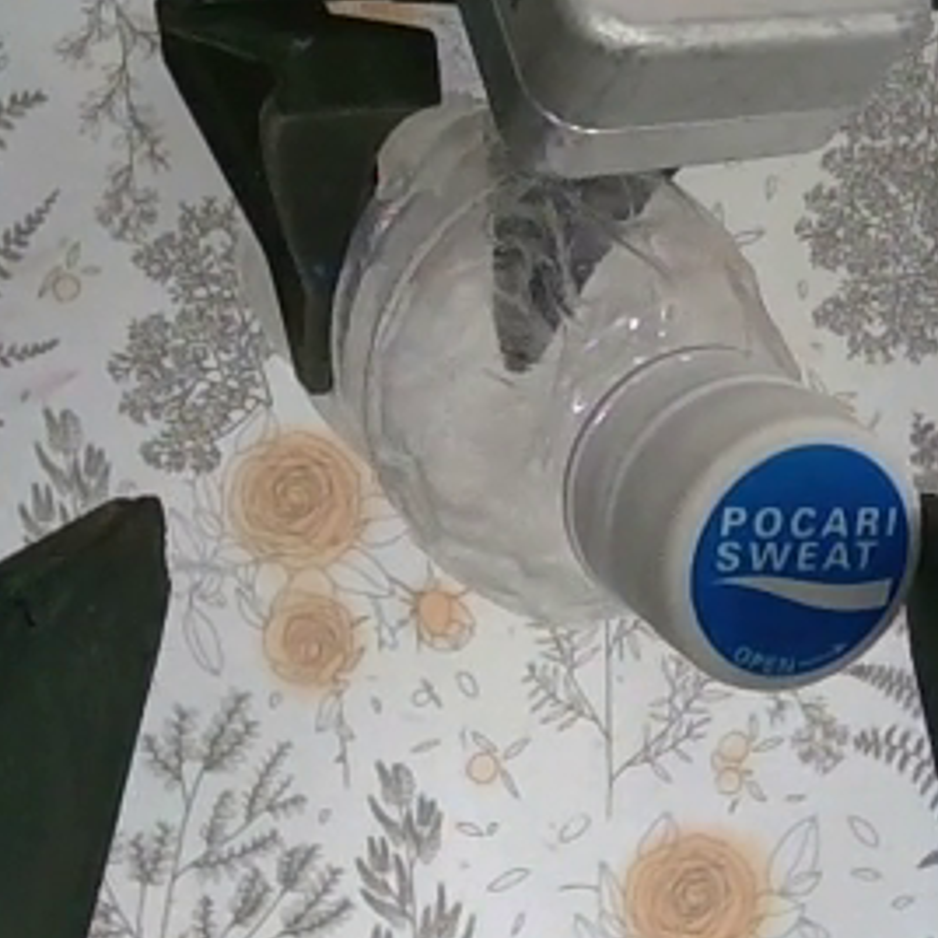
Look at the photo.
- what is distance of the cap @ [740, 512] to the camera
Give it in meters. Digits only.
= 0.13
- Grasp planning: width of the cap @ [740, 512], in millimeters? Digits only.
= 37
